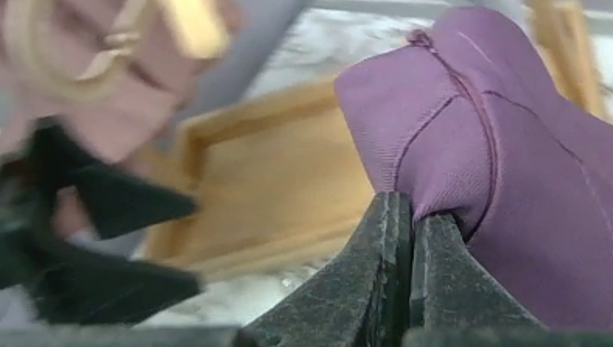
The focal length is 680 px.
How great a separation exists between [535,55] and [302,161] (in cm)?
72.6

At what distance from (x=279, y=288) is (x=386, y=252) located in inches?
27.76

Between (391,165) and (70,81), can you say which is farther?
(70,81)

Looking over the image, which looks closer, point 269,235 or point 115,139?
point 115,139

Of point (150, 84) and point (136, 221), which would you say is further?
point (150, 84)

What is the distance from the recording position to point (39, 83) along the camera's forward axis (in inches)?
17.82

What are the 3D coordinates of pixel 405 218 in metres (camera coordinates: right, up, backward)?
(0.018, -0.008, -0.123)

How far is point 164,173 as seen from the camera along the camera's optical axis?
2.951 ft

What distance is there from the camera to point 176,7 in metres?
0.394

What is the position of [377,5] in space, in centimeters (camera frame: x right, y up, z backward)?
(10.7, 25.3, -100.1)

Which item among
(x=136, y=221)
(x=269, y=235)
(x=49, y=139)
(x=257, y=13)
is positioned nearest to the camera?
(x=49, y=139)

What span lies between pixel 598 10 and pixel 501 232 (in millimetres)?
711

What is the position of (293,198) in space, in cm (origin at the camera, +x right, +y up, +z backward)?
(-1.3, -3.0, -86.0)

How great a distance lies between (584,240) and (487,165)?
30 mm

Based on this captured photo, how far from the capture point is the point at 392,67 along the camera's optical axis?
162mm

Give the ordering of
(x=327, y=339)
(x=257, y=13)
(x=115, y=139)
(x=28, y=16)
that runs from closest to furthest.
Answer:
(x=327, y=339) → (x=28, y=16) → (x=115, y=139) → (x=257, y=13)

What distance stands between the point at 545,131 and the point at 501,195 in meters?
0.026

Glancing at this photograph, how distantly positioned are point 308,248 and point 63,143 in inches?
13.27

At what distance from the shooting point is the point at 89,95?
476 mm

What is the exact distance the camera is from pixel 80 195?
0.521m

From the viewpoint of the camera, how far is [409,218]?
0.406 ft

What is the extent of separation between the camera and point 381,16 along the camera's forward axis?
0.979 meters

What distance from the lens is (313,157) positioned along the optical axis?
34.69 inches
